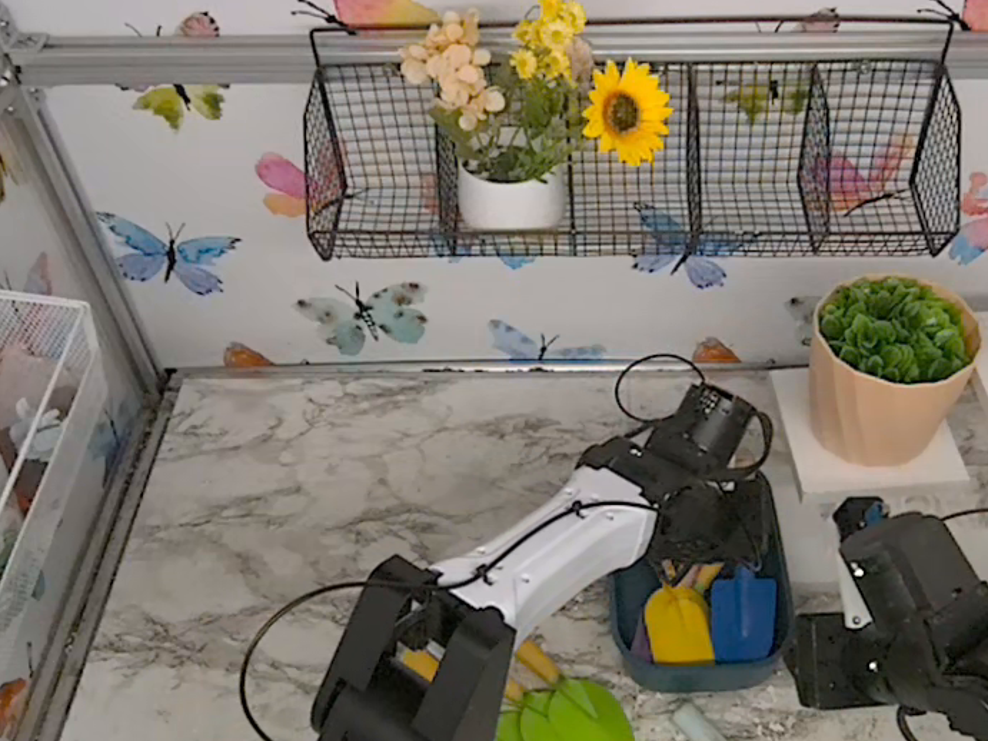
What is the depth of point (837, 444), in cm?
92.4
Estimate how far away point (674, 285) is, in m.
1.185
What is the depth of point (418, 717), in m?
0.600
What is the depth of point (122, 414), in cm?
122.7
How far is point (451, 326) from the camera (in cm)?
124.1
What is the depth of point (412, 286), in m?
1.191
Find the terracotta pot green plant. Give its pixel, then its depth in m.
(894, 355), 0.852 m
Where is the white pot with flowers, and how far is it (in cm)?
(531, 96), 88.3 cm
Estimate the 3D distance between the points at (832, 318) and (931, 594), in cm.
31.6
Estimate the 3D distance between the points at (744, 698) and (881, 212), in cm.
52.4
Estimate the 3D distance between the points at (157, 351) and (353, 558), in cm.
38.1
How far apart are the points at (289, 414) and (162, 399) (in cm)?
16.5
